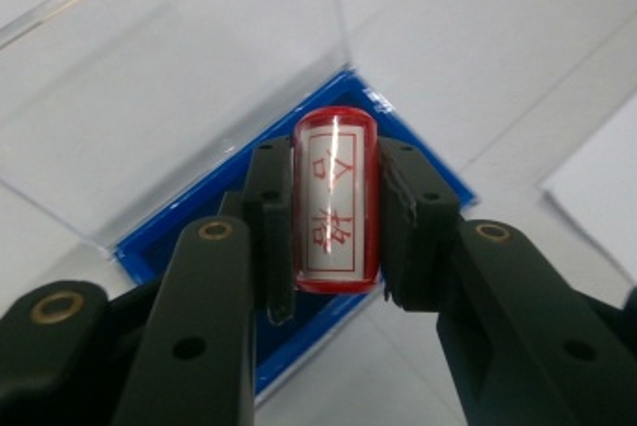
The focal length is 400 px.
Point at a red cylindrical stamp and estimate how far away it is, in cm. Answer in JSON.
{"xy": [335, 140], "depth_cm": 10.3}
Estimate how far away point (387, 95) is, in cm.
20.0
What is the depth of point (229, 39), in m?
0.207
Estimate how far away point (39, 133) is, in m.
0.192
